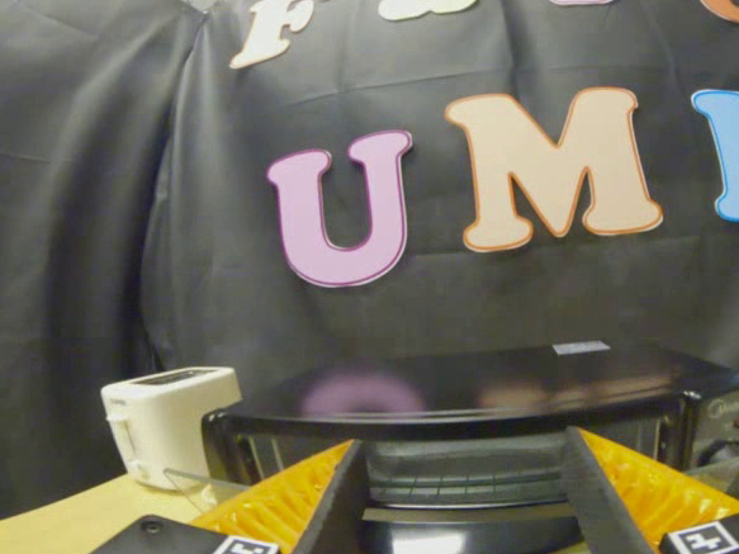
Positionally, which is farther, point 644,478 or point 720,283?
point 720,283

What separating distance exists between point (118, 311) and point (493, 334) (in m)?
0.793

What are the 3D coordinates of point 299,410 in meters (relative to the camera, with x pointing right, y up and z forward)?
(-0.045, -0.090, 0.237)

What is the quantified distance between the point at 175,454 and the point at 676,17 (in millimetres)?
1297

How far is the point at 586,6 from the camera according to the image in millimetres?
614

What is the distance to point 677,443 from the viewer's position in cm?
15.5

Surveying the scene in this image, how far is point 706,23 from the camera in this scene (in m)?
0.513

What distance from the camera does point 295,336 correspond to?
0.787 m

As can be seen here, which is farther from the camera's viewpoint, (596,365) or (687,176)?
(687,176)

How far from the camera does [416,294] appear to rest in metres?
0.707

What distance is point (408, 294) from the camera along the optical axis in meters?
0.712

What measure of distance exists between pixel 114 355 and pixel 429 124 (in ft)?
2.784

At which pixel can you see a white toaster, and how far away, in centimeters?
(160, 418), 47.0 centimeters

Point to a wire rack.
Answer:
[462,470]

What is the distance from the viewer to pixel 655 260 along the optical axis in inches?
22.52

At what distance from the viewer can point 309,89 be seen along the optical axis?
0.816 meters

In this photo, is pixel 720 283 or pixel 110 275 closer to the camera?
pixel 720 283

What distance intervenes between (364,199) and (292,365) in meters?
0.385

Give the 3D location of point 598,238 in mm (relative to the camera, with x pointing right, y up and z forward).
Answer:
(372, 75, 604)

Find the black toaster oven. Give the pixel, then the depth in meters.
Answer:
[496,406], 0.204 meters
